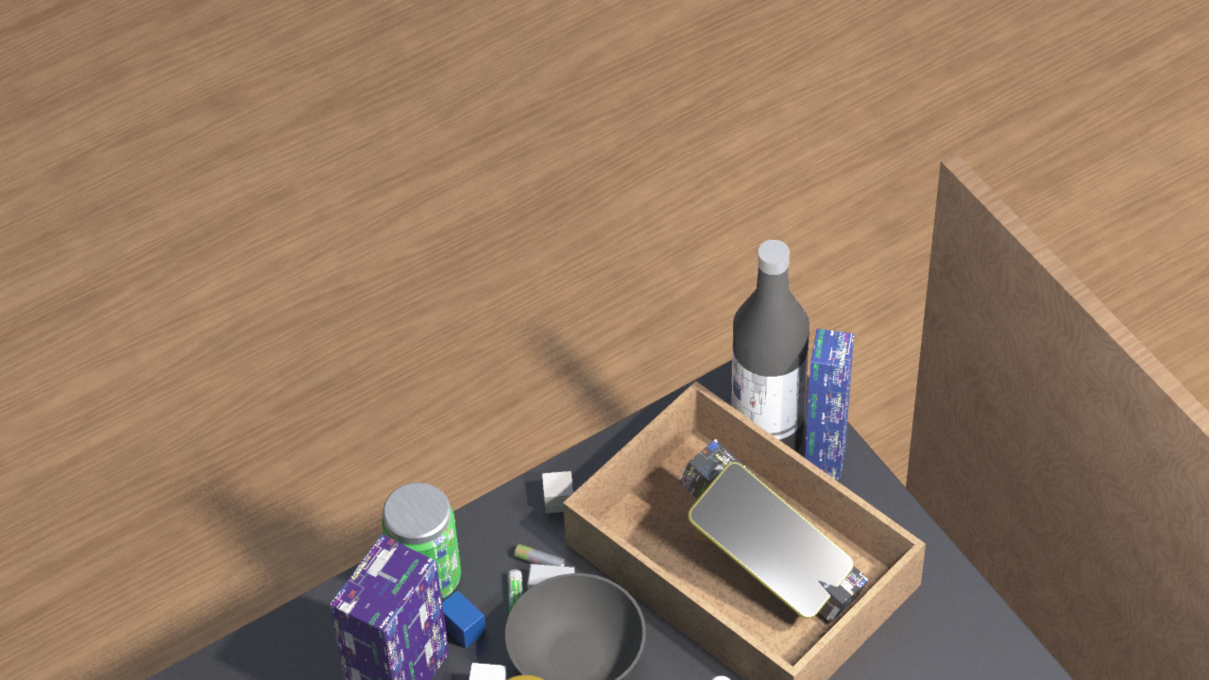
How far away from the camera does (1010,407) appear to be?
308.0 cm

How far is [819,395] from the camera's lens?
2755mm

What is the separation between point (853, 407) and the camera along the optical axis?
406.8 cm

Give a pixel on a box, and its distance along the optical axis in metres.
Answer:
[828,400], 2.759 metres

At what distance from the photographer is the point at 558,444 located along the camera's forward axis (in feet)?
13.263

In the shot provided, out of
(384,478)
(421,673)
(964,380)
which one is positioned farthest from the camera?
(384,478)

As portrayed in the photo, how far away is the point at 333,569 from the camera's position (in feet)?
12.870

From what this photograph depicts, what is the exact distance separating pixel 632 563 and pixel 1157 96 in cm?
197.7

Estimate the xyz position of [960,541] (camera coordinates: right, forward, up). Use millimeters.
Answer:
(431, 3372, -245)

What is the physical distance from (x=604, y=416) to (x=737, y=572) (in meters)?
1.286

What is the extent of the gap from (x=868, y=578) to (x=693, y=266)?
58.79 inches

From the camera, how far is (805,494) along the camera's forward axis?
282.4cm

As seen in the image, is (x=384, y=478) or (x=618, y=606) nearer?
(x=618, y=606)

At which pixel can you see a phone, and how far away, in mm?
(770, 539), 2721 mm

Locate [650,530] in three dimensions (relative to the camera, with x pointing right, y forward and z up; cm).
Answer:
(4.7, 283.1, -19.4)

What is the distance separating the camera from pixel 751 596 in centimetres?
278.1

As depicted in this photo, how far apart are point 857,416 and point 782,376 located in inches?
51.60

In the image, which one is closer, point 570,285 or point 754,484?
point 754,484

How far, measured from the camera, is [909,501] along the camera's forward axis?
2848 mm
